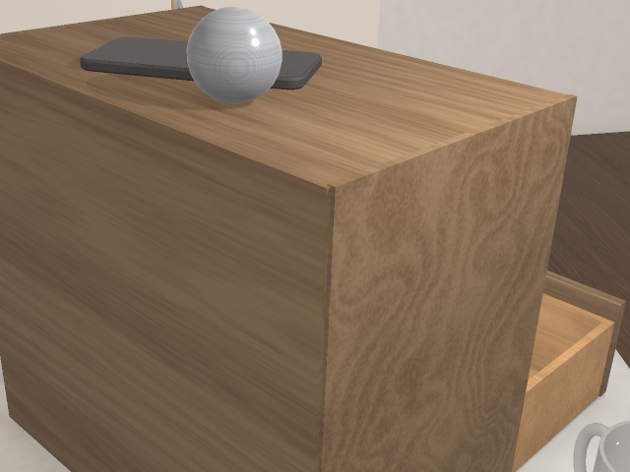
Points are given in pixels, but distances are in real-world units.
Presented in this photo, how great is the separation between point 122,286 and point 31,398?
0.233 m

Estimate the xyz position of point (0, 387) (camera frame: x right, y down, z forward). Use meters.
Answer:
(-0.308, 0.149, 0.827)

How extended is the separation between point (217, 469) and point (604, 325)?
1.378ft

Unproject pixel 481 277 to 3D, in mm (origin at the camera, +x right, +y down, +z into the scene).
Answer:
(108, 27, 544)

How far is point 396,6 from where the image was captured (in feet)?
11.275

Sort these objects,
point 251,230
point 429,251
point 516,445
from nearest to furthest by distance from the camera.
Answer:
1. point 251,230
2. point 429,251
3. point 516,445

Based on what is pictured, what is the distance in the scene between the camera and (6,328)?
28.69 inches

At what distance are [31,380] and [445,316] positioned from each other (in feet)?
1.274

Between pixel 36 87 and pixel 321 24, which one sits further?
pixel 321 24

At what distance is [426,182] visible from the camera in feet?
1.506

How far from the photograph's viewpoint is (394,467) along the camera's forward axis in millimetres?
541

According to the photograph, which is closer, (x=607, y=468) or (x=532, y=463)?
(x=607, y=468)

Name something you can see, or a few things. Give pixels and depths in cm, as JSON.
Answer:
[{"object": "ball", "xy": [234, 55], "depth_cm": 48.2}]

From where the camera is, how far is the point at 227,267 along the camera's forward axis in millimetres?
476

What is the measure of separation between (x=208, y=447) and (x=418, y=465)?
0.141 metres

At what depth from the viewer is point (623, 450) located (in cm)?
64.9

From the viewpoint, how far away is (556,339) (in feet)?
2.760

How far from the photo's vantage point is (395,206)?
44.4 cm
